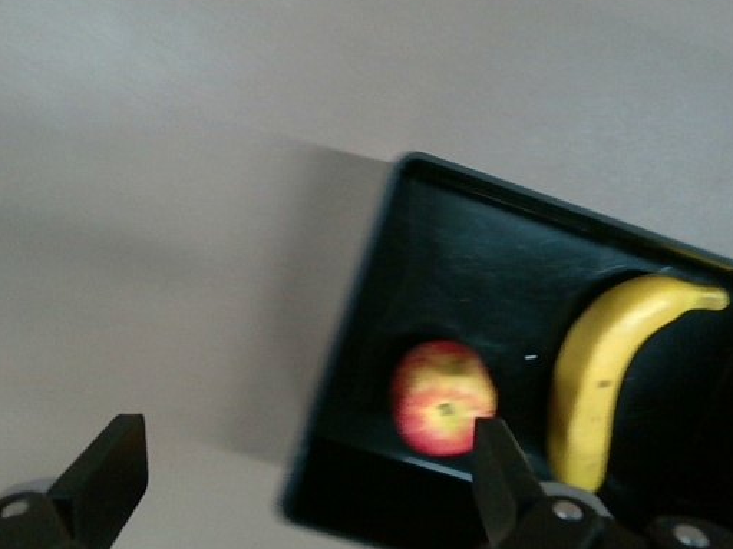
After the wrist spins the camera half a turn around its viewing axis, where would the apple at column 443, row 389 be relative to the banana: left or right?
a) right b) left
a) right
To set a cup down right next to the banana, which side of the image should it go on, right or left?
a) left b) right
b) right
